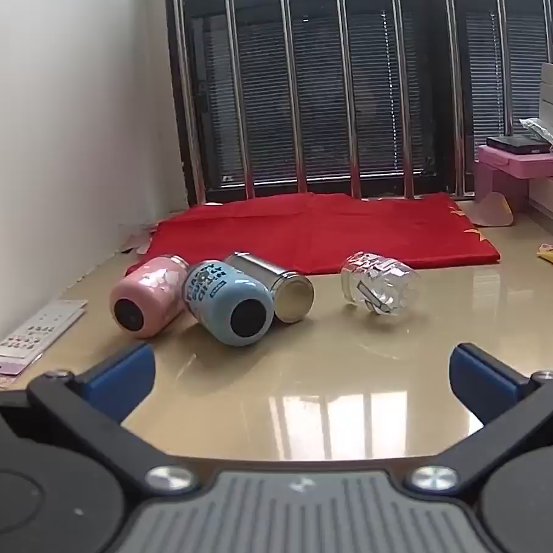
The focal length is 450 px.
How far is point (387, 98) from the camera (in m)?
1.096
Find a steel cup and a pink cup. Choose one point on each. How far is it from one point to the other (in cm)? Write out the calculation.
Steel cup: at (275, 281), depth ~ 55.1 cm
Pink cup: at (147, 295), depth ~ 52.4 cm
Difference in the image plane ~ 15.5 cm
Depth difference = 55.1 - 52.4 = 2.7 cm
Total distance = sqrt(difference in the image plane**2 + depth difference**2) = sqrt(15.5**2 + 2.7**2) = 15.7 cm
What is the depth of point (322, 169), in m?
1.147
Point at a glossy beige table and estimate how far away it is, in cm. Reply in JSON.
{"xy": [333, 384], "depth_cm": 43.5}
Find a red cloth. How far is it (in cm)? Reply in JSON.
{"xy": [321, 233], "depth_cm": 83.4}
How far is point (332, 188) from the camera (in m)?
1.145
